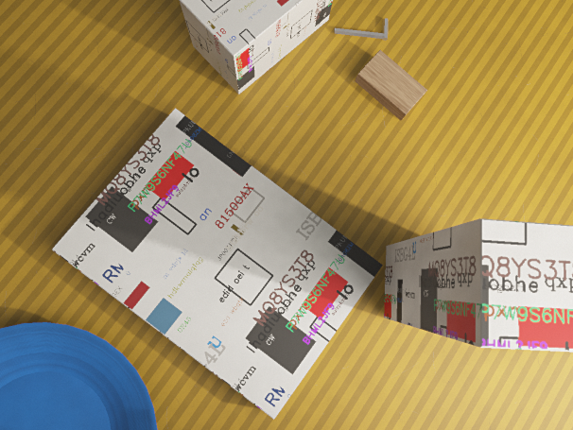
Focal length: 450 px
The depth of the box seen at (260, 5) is 40 cm.
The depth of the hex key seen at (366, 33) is 48 cm.
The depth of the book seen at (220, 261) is 42 cm.
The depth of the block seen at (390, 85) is 46 cm.
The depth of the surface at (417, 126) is 47 cm.
